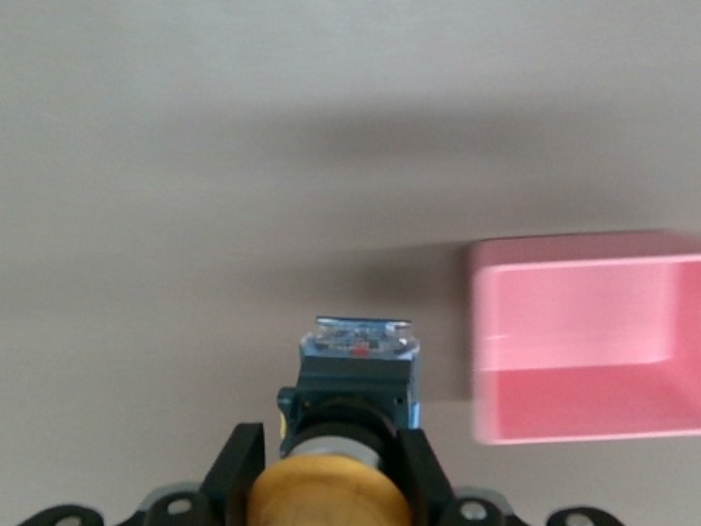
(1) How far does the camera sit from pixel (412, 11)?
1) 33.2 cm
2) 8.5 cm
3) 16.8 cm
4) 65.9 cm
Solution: 1
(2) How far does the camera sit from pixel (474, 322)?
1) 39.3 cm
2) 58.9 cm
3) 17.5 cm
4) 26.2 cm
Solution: 1
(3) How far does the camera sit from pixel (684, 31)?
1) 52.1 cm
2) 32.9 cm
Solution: 2
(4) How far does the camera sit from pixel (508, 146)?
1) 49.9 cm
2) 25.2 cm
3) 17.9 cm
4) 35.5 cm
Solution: 4
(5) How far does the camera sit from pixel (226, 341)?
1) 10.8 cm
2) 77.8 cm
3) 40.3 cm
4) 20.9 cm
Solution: 3
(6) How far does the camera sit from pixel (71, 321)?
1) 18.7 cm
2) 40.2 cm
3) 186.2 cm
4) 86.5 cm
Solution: 2
